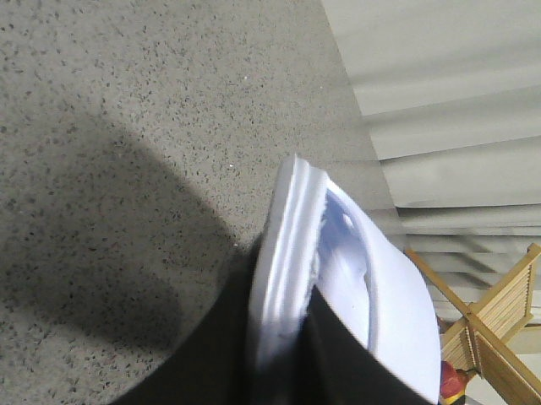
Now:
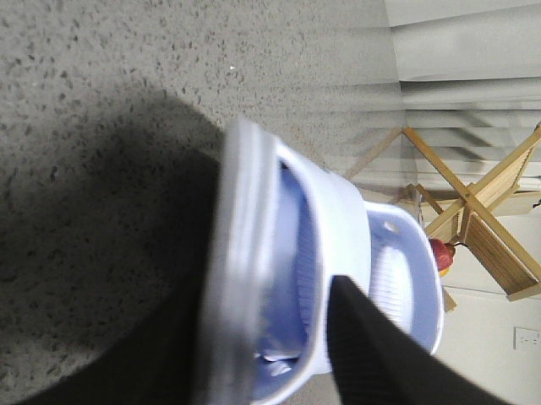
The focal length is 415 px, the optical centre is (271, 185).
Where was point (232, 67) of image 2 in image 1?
[231, 165]
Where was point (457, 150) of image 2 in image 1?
[464, 276]
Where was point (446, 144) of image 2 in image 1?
[452, 270]
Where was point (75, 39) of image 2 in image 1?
[141, 136]
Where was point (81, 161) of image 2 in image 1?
[134, 199]
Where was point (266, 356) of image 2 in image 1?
hidden
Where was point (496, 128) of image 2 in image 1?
[496, 254]
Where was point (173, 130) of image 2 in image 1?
[188, 195]
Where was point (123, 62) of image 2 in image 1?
[163, 151]
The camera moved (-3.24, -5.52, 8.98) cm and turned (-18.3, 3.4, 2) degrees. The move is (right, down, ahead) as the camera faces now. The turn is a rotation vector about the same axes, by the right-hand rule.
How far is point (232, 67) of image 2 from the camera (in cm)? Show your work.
Match in image 1: (231, 165)
Lens distortion: small
With the camera's turn undone = (231, 165) rotated by (18.3, -3.4, -2) degrees = (199, 26)
Parallax in y = 26 - 67 = -41 px
Pixels from centre = 26 - 185 = -159 px
Depth = (focal length · move down - pixels from centre · move ahead) / parallax = (415 · (-5.52) - (-159) · 8.98) / (-41) = (-2290.8 - (-1427.82)) / (-41) = -862.98 / (-41) = 21.0 cm
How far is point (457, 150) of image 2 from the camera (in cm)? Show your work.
Match in image 1: (464, 276)
Lens distortion: small
With the camera's turn undone = (464, 276) rotated by (18.3, -3.4, -2) degrees = (433, 135)
Parallax in x = 433 - 457 = -24 px
Pixels from centre = 433 - 271 = 162 px
Depth = (focal length · move right - pixels from centre · move ahead) / parallax = (415 · (-3.24) - 162 · 8.98) / (-24) = (-1344.6 - 1454.76) / (-24) = -2799.36 / (-24) = 116.6 cm
